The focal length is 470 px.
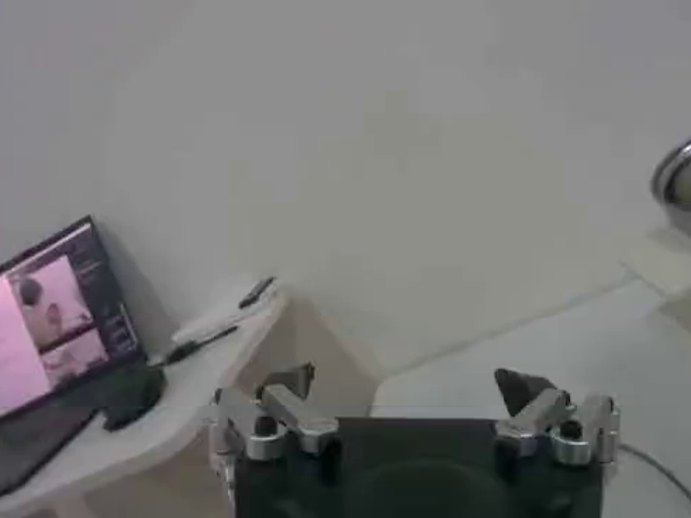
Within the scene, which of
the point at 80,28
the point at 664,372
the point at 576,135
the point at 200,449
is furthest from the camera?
the point at 200,449

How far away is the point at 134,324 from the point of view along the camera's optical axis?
2.457 ft

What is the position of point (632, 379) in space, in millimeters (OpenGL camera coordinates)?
(306, -128, -469)

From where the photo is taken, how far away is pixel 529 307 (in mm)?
668

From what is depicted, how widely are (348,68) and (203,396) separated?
17.31 inches

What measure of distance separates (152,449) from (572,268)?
1.838ft

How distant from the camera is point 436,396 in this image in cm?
62.8

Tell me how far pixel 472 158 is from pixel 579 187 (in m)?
0.15

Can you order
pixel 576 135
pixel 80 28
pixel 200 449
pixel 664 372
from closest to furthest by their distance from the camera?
1. pixel 664 372
2. pixel 576 135
3. pixel 80 28
4. pixel 200 449

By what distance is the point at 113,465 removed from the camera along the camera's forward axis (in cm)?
43.7

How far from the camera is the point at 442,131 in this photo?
0.62 meters

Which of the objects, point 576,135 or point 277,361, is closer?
point 576,135

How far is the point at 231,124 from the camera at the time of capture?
0.68 metres

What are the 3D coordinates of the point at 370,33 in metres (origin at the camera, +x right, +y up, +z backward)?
(0.034, 0.291, -0.596)

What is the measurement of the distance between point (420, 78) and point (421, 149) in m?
0.09

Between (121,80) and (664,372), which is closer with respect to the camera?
(664,372)

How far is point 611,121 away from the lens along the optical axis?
568 millimetres

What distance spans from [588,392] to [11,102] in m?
0.89

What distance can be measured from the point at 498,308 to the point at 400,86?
0.35m

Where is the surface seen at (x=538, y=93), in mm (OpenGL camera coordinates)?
(248, 212, -576)

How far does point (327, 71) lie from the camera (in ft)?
2.05

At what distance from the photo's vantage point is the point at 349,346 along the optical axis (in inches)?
29.59

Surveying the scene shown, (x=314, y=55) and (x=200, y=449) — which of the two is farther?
(x=200, y=449)
